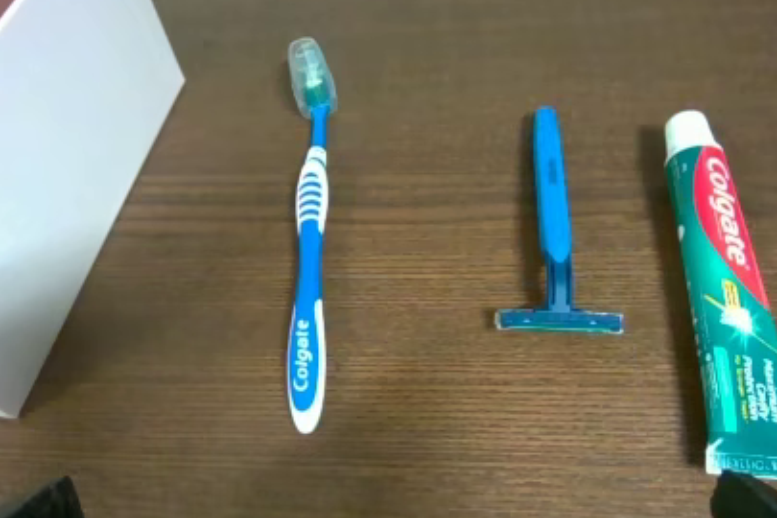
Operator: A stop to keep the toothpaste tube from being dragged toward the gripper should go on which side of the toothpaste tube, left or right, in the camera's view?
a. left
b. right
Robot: a
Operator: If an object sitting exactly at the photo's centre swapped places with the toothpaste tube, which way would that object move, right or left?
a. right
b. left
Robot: a
